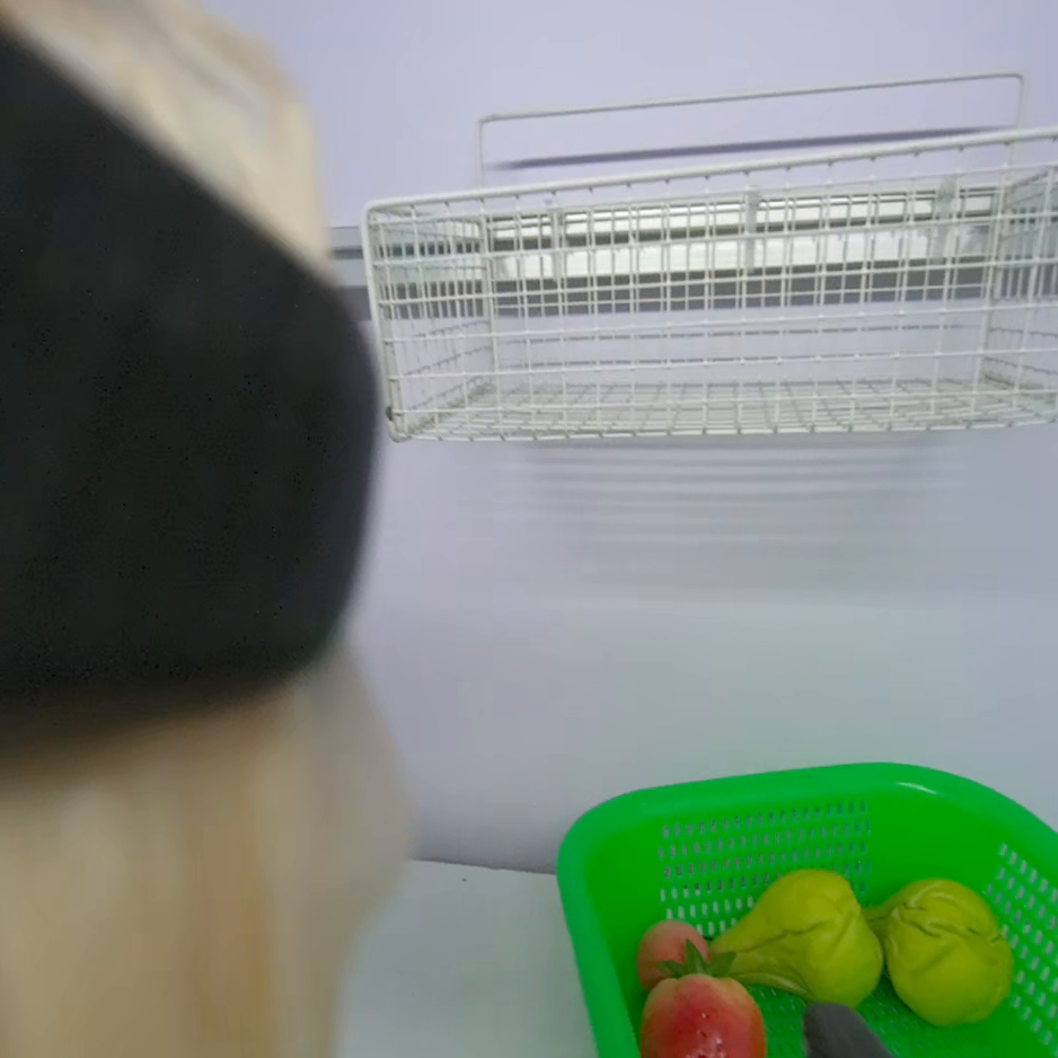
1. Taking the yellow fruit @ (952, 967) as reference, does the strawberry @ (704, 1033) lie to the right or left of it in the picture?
Left.
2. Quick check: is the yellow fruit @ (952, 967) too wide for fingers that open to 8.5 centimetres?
Nope.
